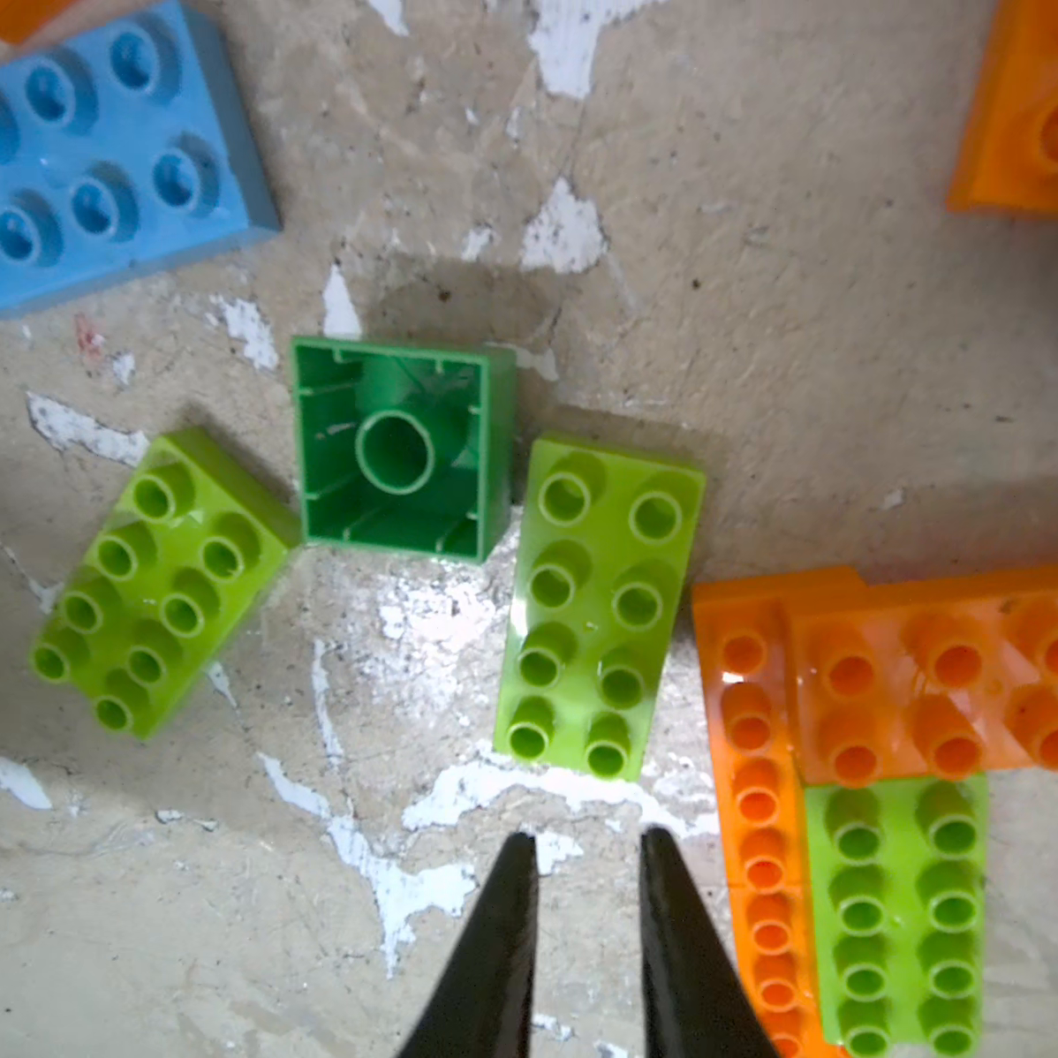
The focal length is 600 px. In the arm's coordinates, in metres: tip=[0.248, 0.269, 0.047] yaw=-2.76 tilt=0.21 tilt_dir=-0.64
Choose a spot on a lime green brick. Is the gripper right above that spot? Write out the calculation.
Lime green brick: pixel (194, 540)
Going straight down, the gripper lands at: (598, 773)
Error right in the picture ~ -0.083 m
Error up in the picture ~ 0.039 m
Picture right, in the arm's axes = (cos(yaw), sin(yaw)) = (cos(-2.76), sin(-2.76)) = (-0.928, -0.372)
Picture up, in the arm's axes = (-sin(yaw), cos(yaw)) = (0.372, -0.928)
Move = error right * picture right + error up * picture up = -0.083 * (-0.928, -0.372) + 0.039 * (0.372, -0.928) = (0.092, -0.005) m
New position = tip + move = (0.248, 0.269) + (0.092, -0.005) = (0.340, 0.264) m
Length of the move = sqrt(0.092**2 + (-0.005)**2) = 0.092 m
Lined up (within 0.02 m)? 0.092 >= 0.02, so no
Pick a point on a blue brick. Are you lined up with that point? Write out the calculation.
Blue brick: pixel (77, 169)
Going straight down, the gripper lands at: (598, 773)
Error right in the picture ~ -0.090 m
Error up in the picture ~ 0.100 m
Picture right, in the arm's axes = (cos(yaw), sin(yaw)) = (cos(-2.76), sin(-2.76)) = (-0.928, -0.372)
Picture up, in the arm's axes = (-sin(yaw), cos(yaw)) = (0.372, -0.928)
Move = error right * picture right + error up * picture up = -0.090 * (-0.928, -0.372) + 0.100 * (0.372, -0.928) = (0.121, -0.059) m
New position = tip + move = (0.248, 0.269) + (0.121, -0.059) = (0.369, 0.210) m
Length of the move = sqrt(0.121**2 + (-0.059)**2) = 0.135 m
Lined up (within 0.02 m)? 0.135 >= 0.02, so no
